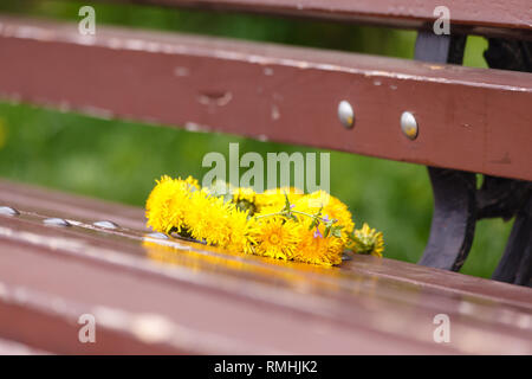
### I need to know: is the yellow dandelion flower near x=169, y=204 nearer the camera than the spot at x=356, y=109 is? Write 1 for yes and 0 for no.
1

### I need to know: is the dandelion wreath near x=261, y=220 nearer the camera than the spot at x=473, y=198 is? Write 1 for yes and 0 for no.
1

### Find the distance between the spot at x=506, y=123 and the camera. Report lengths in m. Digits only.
1.001

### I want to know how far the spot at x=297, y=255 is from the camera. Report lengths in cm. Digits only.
92.8

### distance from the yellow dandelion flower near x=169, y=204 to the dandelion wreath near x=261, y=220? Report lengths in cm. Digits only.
6.7

